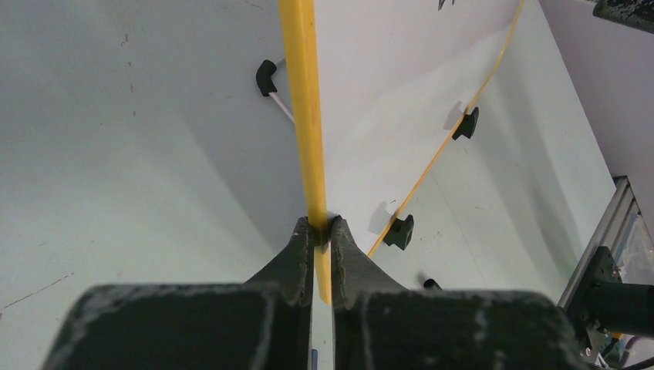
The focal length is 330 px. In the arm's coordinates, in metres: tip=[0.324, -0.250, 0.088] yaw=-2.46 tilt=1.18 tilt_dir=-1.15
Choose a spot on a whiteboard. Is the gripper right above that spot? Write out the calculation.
Whiteboard: pixel (409, 54)
Where the gripper would land: (258, 240)
Error right in the picture ≈ 0.014 m
Error up in the picture ≈ 0.068 m
Picture right, in the arm's axes = (cos(yaw), sin(yaw)) = (cos(-2.46), sin(-2.46)) = (-0.777, -0.630)
Picture up, in the arm's axes = (-sin(yaw), cos(yaw)) = (0.630, -0.777)
Move = error right × picture right + error up × picture up = 0.014 × (-0.777, -0.630) + 0.068 × (0.630, -0.777) = (0.032, -0.062) m
Goal = tip + move = (0.324, -0.250) + (0.032, -0.062) = (0.356, -0.312) m
Length of the move = √(0.032² + (-0.062)²) = 0.070 m
Lined up (within 0.02 m)? 0.070 ≥ 0.02, so no
